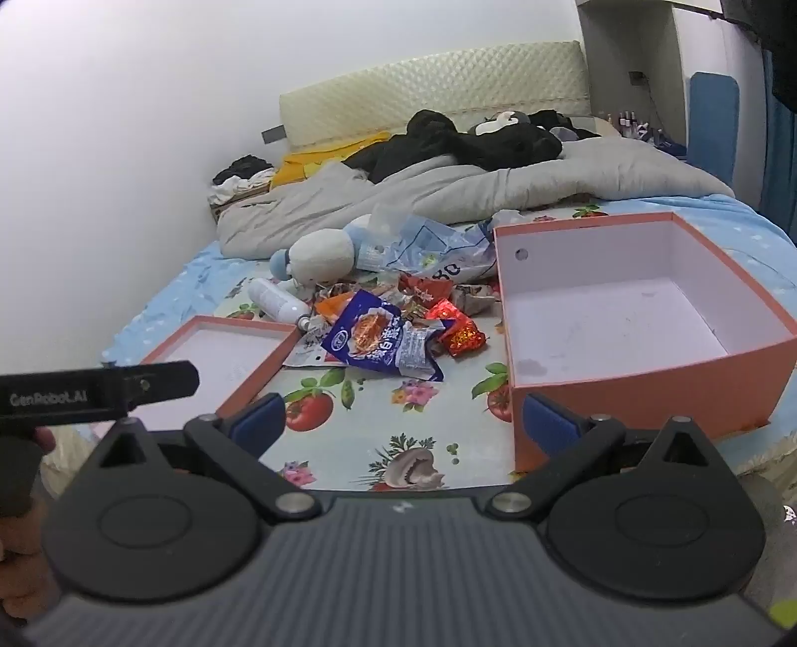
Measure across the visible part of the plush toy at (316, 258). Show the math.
True size ≈ 19.0 cm
Endpoints: (272, 273), (360, 245)
Size in pixels = sqrt((360 - 272)^2 + (273 - 245)^2) = 92 px
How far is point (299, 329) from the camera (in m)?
0.592
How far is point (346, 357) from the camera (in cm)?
49.1
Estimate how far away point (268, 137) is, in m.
2.128
